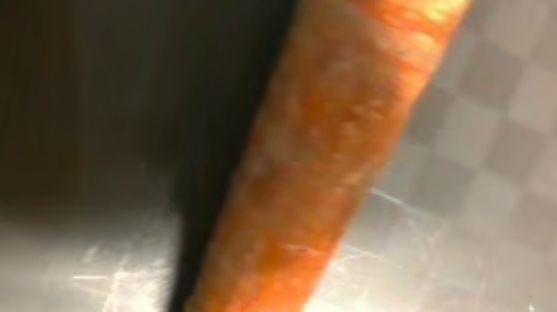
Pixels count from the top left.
checking depth order, the spot at pixel (302, 258) or the spot at pixel (468, 135) nearer the camera?
Options: the spot at pixel (468, 135) | the spot at pixel (302, 258)
Answer: the spot at pixel (302, 258)
How far is the spot at pixel (202, 285) away from the spot at pixel (266, 72)?
Options: 44.2 centimeters | 9.2 centimeters | 4.2 centimeters | 20.1 centimeters
Answer: 4.2 centimeters
Report the depth value at the spot at pixel (266, 72).
Options: 13.0 centimeters | 3.3 centimeters | 6.6 centimeters
Answer: 13.0 centimeters
I'd like the distance from the camera to the spot at pixel (202, 285).
Options: 12.3 centimeters | 4.6 centimeters | 7.5 centimeters
Answer: 12.3 centimeters
